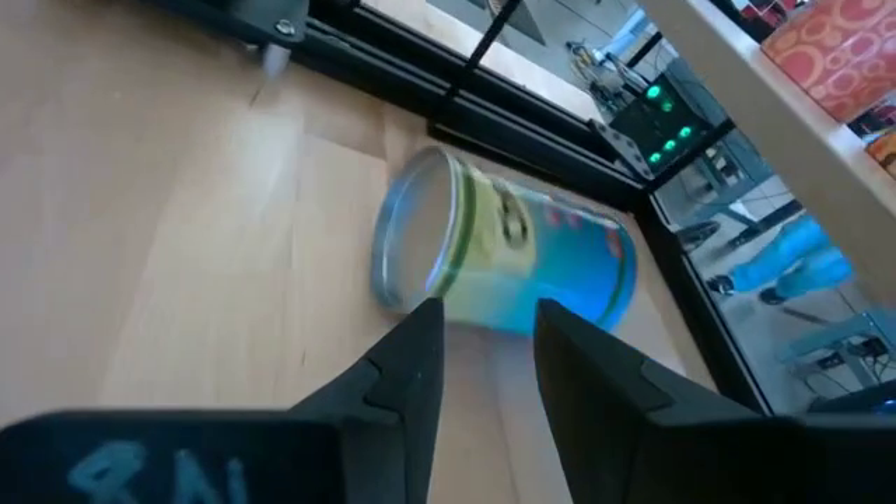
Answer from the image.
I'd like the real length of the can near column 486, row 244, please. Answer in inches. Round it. 5 inches
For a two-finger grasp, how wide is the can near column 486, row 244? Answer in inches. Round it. 2 inches
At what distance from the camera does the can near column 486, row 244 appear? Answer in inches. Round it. 6 inches
